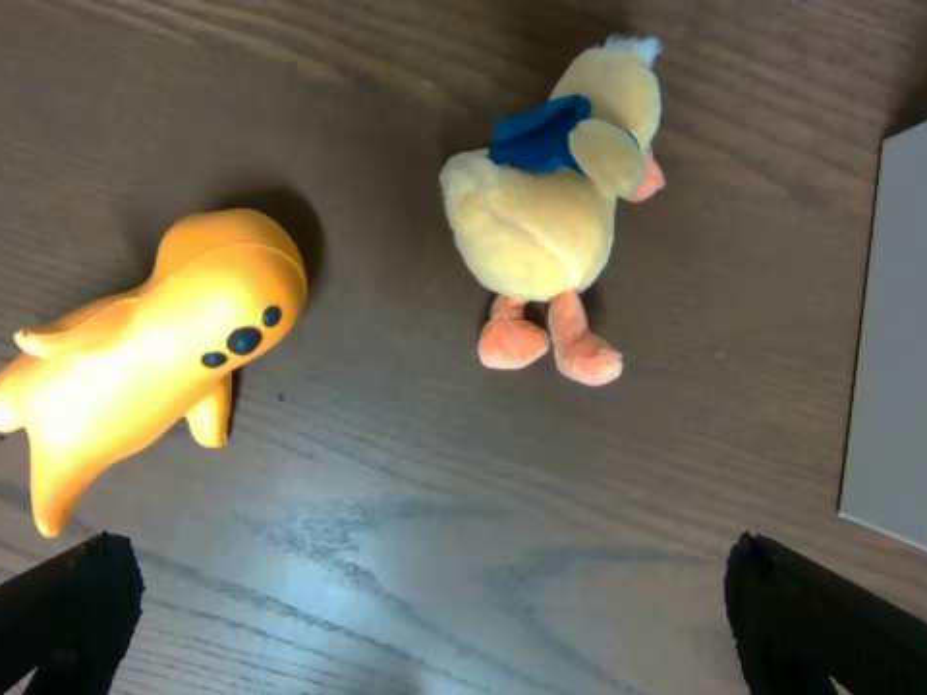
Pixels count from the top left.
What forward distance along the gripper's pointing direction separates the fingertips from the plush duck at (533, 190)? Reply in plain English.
In the gripper's forward direction, the gap from the tips to the plush duck at (533, 190) measures 17.4 cm.
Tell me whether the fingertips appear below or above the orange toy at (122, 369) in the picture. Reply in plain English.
In the picture, the fingertips are below the orange toy at (122, 369).
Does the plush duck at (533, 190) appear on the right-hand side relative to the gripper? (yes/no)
Yes
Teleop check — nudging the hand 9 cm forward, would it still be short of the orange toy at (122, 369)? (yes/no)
Yes
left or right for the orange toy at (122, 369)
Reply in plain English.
From the hand's current position, the orange toy at (122, 369) is to the left.
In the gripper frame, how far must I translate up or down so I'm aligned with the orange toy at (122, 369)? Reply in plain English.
The gripper's vertical error to the orange toy at (122, 369), expressed in its own frame, is 4.0 cm down.
